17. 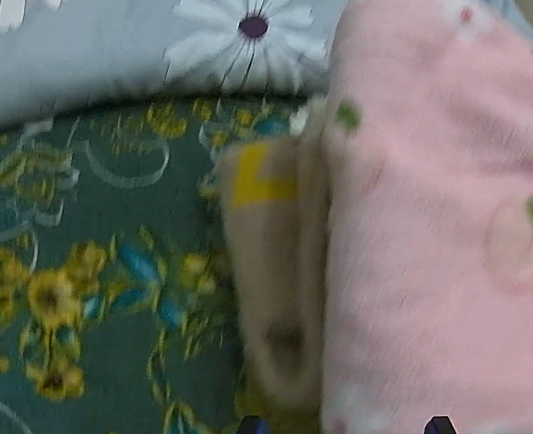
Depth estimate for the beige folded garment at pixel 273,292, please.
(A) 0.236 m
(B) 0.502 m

A

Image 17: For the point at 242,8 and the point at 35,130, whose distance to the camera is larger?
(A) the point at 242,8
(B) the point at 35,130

A

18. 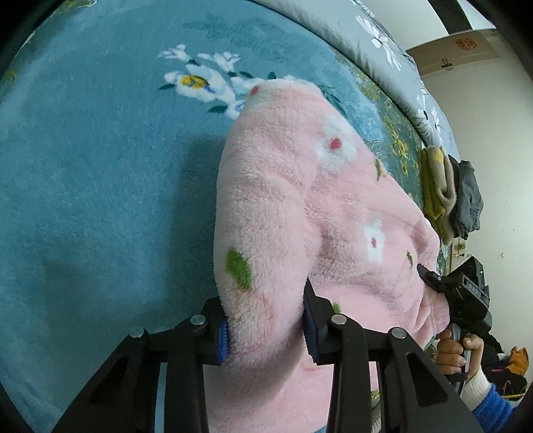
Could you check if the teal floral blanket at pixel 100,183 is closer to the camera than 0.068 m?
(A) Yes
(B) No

B

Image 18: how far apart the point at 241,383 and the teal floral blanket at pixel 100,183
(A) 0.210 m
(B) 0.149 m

B

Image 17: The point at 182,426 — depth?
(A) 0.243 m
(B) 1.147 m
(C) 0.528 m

A

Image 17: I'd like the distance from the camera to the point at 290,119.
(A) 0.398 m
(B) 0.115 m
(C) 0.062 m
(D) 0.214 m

A

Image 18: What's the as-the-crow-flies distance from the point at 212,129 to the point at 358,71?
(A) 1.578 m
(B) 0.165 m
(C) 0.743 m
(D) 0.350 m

D

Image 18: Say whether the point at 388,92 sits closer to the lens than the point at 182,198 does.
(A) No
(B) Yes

A

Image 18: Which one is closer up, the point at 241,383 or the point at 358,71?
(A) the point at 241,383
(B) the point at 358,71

A

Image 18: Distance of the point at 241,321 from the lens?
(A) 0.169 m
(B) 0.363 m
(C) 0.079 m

C

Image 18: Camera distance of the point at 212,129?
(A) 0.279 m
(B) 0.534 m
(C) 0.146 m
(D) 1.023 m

C

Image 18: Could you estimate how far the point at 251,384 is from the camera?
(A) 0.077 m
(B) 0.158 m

A

